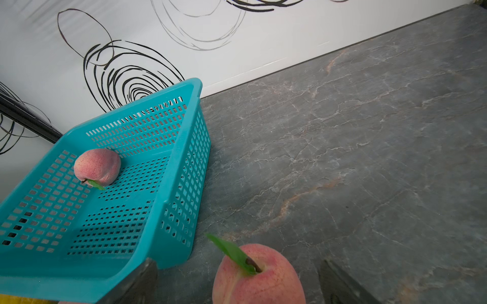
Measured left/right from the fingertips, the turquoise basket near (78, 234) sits 30.3cm to the left.
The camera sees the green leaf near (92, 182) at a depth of 33.5cm.
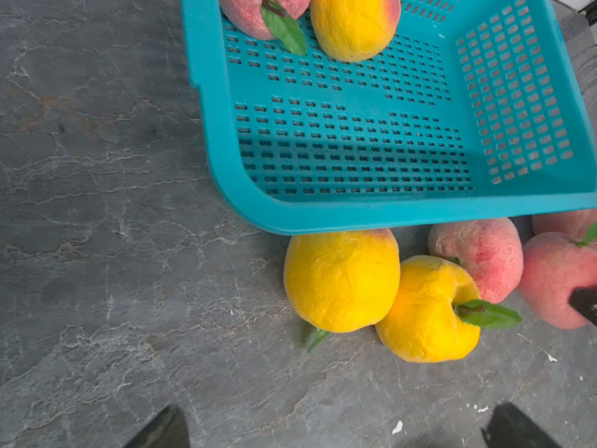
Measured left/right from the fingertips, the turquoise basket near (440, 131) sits 11.1cm to the right.
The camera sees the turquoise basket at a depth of 39.0cm.
